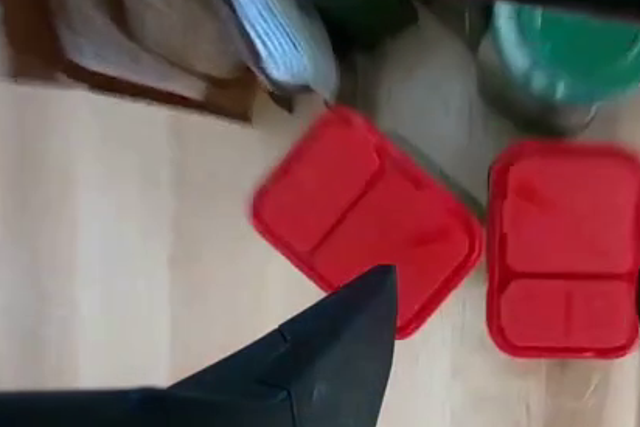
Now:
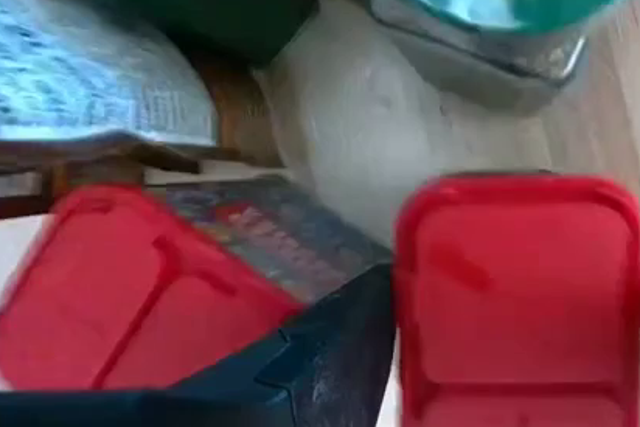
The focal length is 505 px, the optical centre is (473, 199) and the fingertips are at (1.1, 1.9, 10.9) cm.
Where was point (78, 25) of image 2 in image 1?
[285, 5]
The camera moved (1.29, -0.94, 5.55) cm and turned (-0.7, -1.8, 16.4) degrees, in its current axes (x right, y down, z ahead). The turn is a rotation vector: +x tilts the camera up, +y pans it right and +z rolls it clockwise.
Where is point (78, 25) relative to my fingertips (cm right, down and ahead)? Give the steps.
In image 1: (285, 5)
Lens distortion: small
With the camera's turn undone = (285, 5) rotated by (0.7, 1.8, -16.4) degrees = (255, 59)
Disparity in x = 255 - 78 = 177 px
Pixels from centre = 255 - 473 = -218 px
Depth = (focal length * move right - pixels from centre * move ahead) / disparity = (505 * 1.29 - (-218) * 5.55) / 177 = (651.45 - (-1209.9)) / 177 = 1861.35 / 177 = 10.5 cm
Right of the camera = (x - centre x) * depth / focal length = (78 - 473) * 10.5 / 505 = -8.2 cm
Down from the camera = (y - centre y) * depth / focal length = (25 - 199) * 10.5 / 505 = -3.6 cm
Offset = (right, down, depth) - fingertips = (-8.2, -3.6, 10.5) - (1.1, 1.9, 10.9) = (-9.3, -5.5, -0.4) cm
Between the fingers? no
